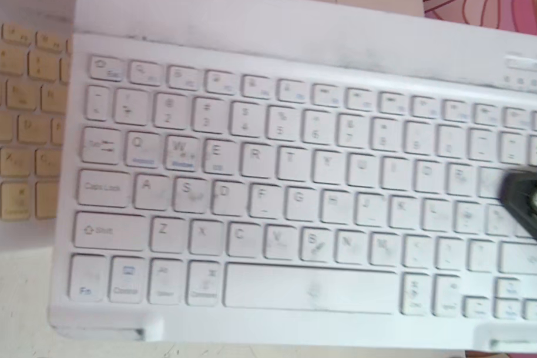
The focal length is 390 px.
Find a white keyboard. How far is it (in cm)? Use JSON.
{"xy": [281, 197], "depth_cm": 17.6}
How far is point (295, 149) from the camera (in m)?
0.178
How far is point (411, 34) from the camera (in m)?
0.189
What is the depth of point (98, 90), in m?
0.159
